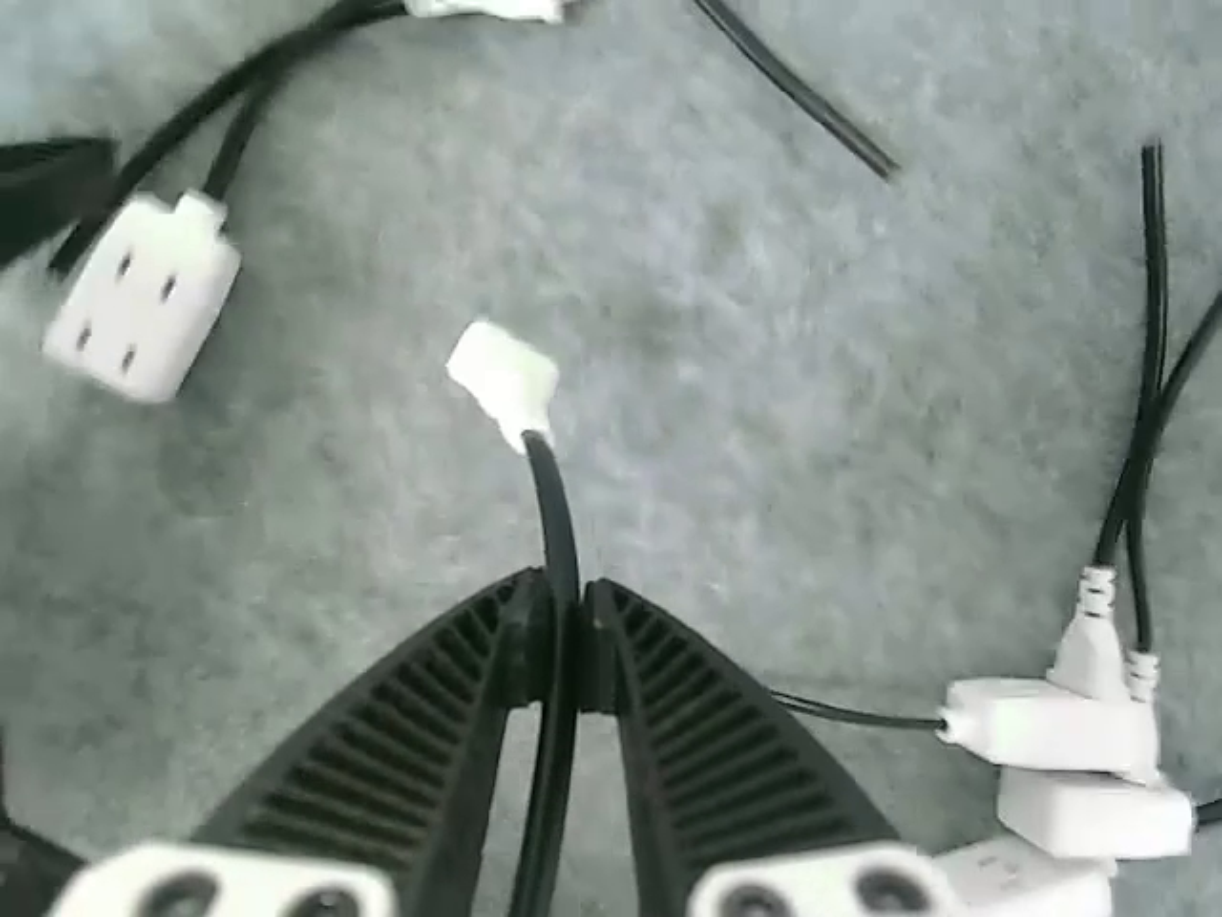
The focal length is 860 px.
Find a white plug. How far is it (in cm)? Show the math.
Position in the image: (134, 323)
Endpoints: (100, 383), (201, 197)
Apparent size = √((201 − 100)² + (383 − 197)²) = 212 px
True size ≈ 5.7 cm
Distance from the camera = focal length × true size ÷ apparent size = 860 × 5.7 ÷ 212 = 23.1 cm
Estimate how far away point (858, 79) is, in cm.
24.8
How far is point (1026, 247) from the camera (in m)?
0.257
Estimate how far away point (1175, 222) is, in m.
0.259
